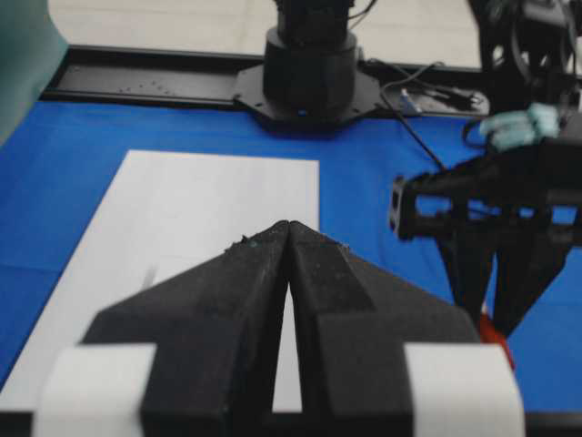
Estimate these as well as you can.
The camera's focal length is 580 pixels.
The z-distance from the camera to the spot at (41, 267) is 46.5 cm.
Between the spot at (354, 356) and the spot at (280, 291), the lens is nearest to the spot at (354, 356).
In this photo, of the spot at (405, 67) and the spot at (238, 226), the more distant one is the spot at (405, 67).
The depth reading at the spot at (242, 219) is 52.4 cm.
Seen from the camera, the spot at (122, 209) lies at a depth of 53.1 cm.
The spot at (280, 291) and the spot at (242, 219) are 42.3 cm apart.
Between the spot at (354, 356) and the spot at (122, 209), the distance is 50.1 cm.
